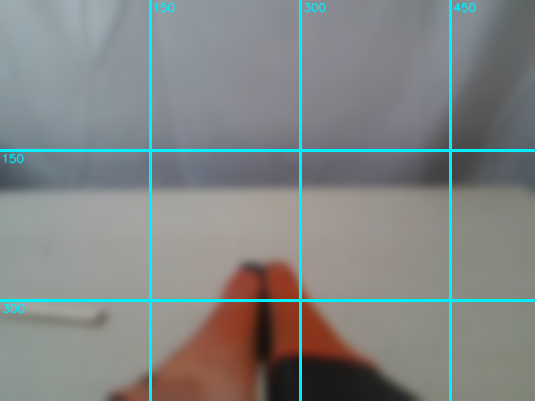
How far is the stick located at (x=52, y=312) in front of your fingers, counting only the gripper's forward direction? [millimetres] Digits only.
271
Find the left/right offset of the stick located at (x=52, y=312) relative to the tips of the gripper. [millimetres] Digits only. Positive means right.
-225
